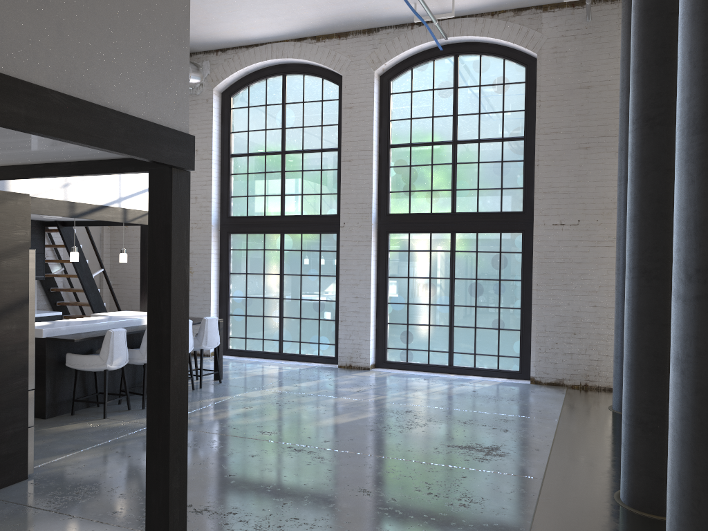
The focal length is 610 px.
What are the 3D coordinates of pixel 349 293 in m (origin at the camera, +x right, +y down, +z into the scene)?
(-0.07, 0.30, 9.89)

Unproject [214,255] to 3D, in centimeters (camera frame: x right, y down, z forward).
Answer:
(-249, -35, 1096)

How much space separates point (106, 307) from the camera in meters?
11.7

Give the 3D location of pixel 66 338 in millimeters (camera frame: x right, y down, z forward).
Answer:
(-2998, 661, 6382)

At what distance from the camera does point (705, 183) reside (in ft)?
4.75

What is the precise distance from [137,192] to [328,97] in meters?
3.65

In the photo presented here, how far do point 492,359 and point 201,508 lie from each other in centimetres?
607

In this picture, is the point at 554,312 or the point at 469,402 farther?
the point at 554,312

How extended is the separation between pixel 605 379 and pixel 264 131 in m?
6.83

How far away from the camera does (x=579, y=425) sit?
6.55 metres

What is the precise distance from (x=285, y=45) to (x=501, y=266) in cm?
511

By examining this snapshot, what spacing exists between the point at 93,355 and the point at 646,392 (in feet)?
18.3

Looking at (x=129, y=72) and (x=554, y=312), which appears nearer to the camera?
(x=129, y=72)

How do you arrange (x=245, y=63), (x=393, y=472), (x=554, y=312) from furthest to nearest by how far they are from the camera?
(x=245, y=63) → (x=554, y=312) → (x=393, y=472)

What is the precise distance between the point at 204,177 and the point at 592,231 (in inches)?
257

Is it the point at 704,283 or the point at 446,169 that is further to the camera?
the point at 446,169

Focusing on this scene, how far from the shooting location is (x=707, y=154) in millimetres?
1442

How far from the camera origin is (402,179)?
987cm

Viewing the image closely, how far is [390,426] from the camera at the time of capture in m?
6.41

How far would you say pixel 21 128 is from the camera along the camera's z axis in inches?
94.3

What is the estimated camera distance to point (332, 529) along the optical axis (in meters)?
3.91

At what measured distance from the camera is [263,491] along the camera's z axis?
4526 mm

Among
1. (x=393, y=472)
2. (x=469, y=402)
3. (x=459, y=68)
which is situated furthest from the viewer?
(x=459, y=68)
